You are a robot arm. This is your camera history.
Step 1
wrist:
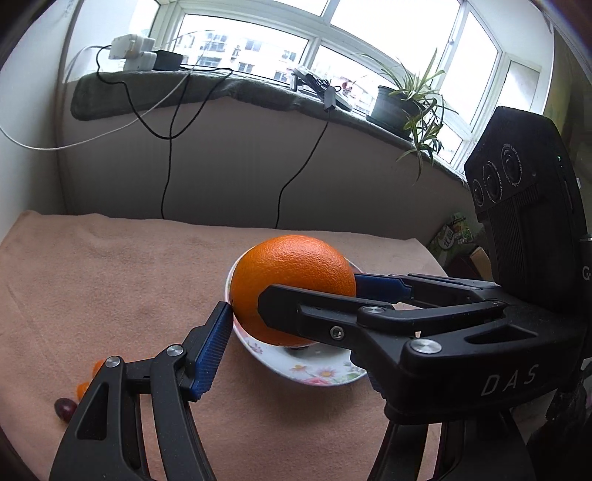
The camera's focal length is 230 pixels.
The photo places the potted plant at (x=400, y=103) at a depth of 17.1 inches.
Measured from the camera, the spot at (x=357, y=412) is 6.6 inches away.
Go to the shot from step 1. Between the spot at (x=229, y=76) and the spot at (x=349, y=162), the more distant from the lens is the spot at (x=349, y=162).
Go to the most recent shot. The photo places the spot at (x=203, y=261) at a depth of 10.0 inches.
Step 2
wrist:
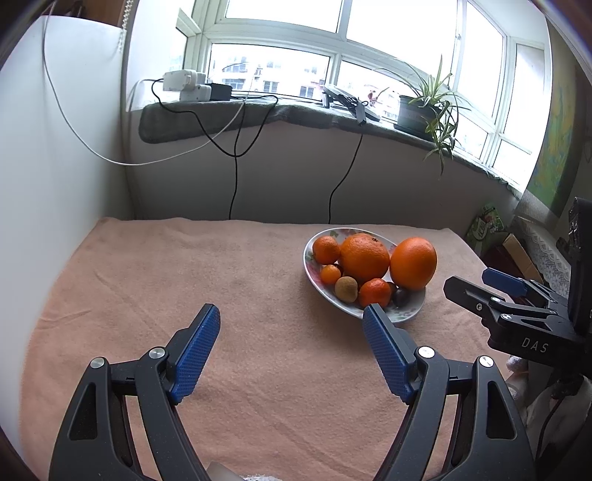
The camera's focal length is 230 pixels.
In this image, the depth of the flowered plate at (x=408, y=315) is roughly 9.3 inches.
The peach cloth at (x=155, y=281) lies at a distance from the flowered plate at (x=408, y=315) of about 12.5 inches.
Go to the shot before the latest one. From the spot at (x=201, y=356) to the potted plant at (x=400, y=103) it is 24.1 inches.
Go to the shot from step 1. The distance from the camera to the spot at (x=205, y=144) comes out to 13.6 inches.
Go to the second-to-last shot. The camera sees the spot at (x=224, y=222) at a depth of 18.4 inches.
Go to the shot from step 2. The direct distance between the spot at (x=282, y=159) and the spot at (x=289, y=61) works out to 36.4 inches.
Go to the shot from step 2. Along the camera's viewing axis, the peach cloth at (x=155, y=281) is 10.0 inches out.
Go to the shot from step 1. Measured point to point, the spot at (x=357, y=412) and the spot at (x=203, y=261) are 9.2 inches apart.
